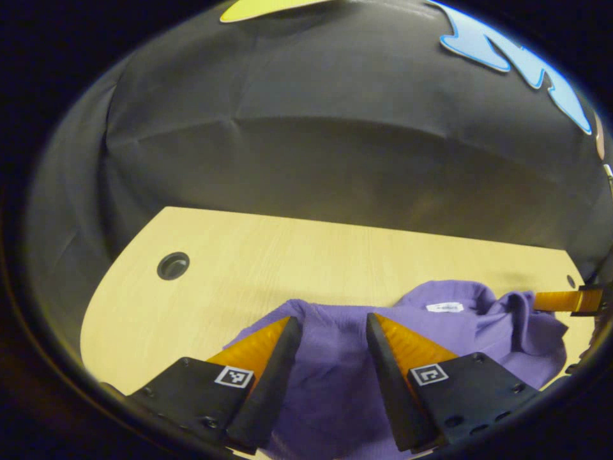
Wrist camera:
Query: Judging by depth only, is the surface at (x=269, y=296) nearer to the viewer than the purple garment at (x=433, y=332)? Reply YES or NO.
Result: NO
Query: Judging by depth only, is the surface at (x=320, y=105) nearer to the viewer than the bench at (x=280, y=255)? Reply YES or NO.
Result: YES
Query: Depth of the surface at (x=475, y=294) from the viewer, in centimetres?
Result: ~18.1 centimetres
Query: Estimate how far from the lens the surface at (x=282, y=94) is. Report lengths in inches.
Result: ~8.3 inches
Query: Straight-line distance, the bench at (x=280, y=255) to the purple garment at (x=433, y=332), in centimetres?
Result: ~22.2 centimetres
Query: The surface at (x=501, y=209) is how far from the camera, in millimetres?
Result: ~234 millimetres
